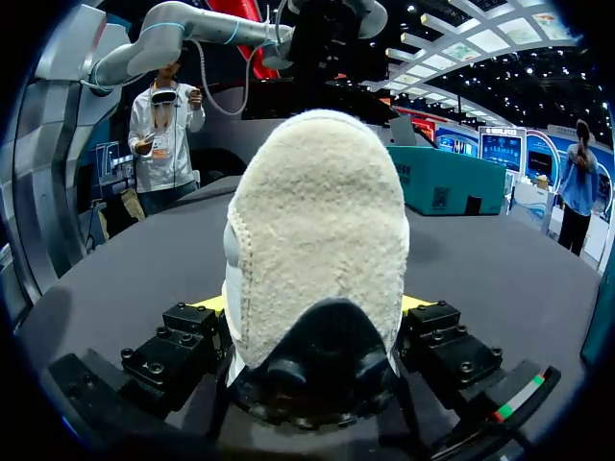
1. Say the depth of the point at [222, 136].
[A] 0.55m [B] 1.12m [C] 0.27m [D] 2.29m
[D]
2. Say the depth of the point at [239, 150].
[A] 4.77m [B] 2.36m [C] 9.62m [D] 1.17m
[B]
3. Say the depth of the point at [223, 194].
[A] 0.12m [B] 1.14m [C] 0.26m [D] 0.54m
[D]
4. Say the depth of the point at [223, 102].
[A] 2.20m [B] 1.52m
[A]
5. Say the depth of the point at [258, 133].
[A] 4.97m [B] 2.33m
[B]
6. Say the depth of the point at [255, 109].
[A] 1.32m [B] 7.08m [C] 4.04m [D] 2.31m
[D]
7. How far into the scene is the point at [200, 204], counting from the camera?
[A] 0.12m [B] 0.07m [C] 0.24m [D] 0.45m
[D]
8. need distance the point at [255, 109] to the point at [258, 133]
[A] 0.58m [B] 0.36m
[B]
